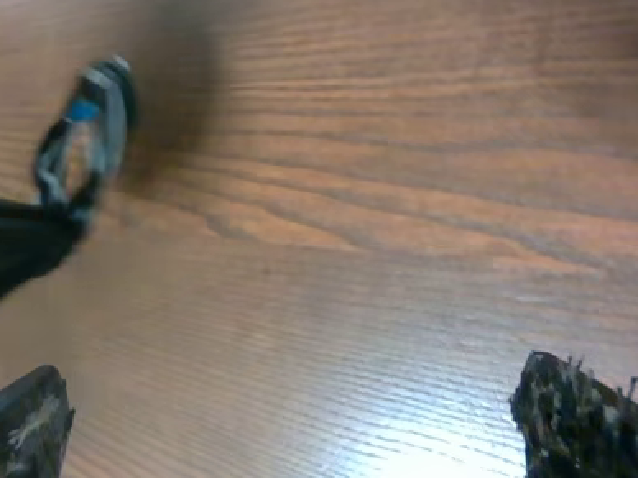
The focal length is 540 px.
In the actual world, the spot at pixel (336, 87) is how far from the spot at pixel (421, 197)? 0.077 meters
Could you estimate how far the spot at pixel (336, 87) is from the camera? 0.285 meters
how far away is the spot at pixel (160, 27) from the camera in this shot 0.353 meters
